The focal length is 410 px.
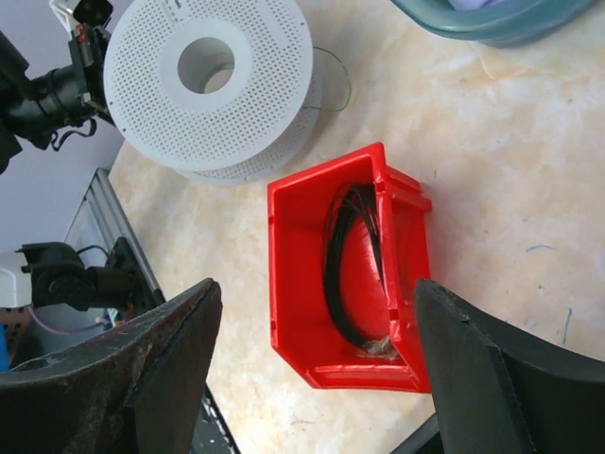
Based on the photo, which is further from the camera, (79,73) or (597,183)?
(79,73)

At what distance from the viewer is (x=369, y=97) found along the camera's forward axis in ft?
1.331

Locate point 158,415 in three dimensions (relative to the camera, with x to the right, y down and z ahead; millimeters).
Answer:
(-33, 43, 94)

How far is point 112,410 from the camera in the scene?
0.247 ft

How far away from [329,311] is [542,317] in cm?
17.8

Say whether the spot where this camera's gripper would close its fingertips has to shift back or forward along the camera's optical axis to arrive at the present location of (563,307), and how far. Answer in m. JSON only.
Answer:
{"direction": "forward", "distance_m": 0.113}

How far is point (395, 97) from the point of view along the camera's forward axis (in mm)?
383

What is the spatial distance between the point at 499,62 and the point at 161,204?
517 mm

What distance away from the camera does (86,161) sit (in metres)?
0.832

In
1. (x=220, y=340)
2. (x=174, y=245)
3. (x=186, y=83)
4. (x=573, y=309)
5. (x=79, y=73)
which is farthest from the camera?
(x=174, y=245)

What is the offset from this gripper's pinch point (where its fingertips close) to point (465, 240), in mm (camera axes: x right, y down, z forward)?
(123, -11, 167)

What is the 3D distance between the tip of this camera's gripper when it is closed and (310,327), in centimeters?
21.8

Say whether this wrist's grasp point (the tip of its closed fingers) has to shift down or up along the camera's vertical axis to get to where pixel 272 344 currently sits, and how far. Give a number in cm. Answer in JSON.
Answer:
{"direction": "down", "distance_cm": 7.3}

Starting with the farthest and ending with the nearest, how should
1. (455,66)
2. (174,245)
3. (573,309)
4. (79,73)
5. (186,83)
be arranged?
(174,245) > (79,73) > (186,83) > (455,66) > (573,309)

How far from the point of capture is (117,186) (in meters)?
0.775

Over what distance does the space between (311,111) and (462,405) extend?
0.359 metres

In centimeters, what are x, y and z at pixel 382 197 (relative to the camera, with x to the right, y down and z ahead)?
(5.6, -2.1, 28.3)

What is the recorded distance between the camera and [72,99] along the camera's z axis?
448 millimetres

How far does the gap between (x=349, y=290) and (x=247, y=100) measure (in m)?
0.196

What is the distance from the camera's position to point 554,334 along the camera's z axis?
264mm

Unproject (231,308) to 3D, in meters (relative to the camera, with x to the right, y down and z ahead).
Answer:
(-0.085, 0.099, 0.499)

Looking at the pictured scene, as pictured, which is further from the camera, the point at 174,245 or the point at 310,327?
the point at 174,245

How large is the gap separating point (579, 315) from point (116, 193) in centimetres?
74.8

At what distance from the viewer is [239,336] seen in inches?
18.91

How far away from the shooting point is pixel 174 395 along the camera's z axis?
0.104 meters

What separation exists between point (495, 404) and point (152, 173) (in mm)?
689

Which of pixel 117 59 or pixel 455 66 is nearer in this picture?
pixel 455 66
